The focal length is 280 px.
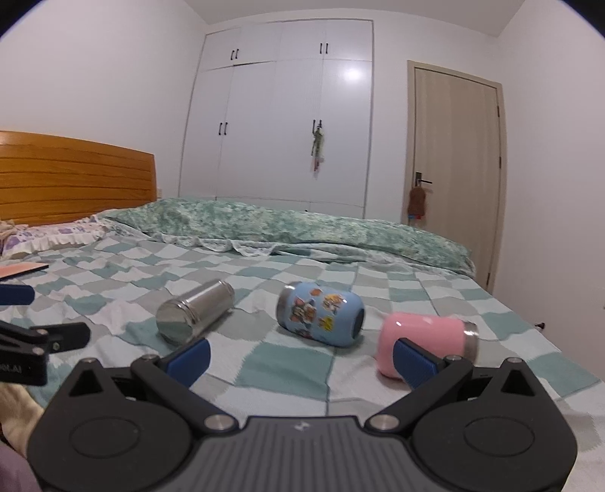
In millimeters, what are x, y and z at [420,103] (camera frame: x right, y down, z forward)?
(970, -1416, 1890)

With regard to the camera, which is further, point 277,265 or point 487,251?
point 487,251

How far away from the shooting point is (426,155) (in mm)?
1976

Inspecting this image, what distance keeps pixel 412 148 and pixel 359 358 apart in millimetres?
2134

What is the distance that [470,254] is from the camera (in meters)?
1.125

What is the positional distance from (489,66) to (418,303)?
2.679 metres

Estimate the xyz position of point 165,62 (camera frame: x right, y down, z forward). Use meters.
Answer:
(-1.215, -1.844, 1.718)

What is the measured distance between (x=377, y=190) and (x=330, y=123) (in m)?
0.681

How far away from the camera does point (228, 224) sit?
1.228 meters

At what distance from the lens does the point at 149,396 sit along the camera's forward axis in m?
0.069

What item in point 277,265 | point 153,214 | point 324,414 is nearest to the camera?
point 324,414

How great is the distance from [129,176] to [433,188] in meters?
2.337

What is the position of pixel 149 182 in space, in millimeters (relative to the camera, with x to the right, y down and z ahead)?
(-1229, -720, 1920)

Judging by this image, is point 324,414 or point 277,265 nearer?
point 324,414

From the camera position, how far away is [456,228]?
6.683ft

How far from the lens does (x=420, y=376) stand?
4.04 inches

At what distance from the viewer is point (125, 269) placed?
2.227ft

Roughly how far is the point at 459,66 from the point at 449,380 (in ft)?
9.338

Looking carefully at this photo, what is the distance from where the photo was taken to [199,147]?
2.332 metres

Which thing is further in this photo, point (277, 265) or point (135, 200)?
point (135, 200)

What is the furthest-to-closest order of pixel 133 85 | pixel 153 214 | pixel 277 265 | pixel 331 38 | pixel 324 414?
pixel 331 38 > pixel 133 85 > pixel 153 214 > pixel 277 265 > pixel 324 414

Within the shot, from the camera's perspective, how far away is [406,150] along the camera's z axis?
2001 millimetres

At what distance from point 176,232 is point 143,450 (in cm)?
129.2
